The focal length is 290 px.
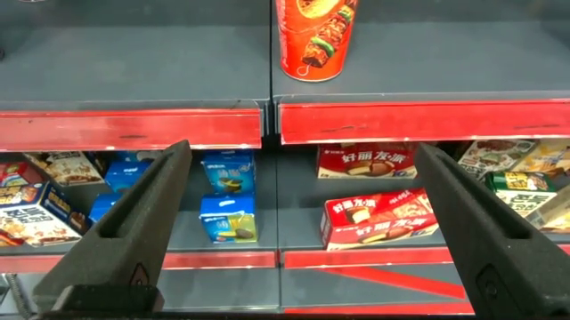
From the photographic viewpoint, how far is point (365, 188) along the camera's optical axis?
681 mm

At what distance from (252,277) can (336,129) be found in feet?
2.160

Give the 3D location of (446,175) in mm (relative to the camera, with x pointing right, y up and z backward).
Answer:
(58, -6, -101)

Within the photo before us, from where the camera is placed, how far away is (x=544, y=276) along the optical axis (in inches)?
2.59

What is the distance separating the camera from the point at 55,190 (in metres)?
0.521

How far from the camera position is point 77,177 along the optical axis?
2.047 feet

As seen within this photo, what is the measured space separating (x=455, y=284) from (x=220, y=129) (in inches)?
35.74

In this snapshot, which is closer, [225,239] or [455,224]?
[455,224]

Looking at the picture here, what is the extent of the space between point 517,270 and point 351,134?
0.249 m

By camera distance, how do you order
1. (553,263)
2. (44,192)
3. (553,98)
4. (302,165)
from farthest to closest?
(302,165)
(44,192)
(553,98)
(553,263)

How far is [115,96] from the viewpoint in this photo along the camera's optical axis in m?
0.288

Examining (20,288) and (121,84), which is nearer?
(121,84)

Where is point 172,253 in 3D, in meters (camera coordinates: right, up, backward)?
(-0.225, -0.194, -0.595)

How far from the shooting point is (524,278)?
6.6 centimetres

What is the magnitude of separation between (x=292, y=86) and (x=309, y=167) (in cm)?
43.2

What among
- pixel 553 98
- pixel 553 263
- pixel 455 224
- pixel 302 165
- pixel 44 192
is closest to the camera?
pixel 553 263

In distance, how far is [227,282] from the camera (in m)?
0.801

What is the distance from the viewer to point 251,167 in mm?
573

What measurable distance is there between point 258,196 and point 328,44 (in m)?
0.455

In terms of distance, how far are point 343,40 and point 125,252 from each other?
0.874 ft

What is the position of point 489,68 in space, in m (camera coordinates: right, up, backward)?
(0.229, 0.100, -0.318)

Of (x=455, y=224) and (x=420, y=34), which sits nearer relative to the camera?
(x=455, y=224)

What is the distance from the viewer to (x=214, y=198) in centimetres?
53.6
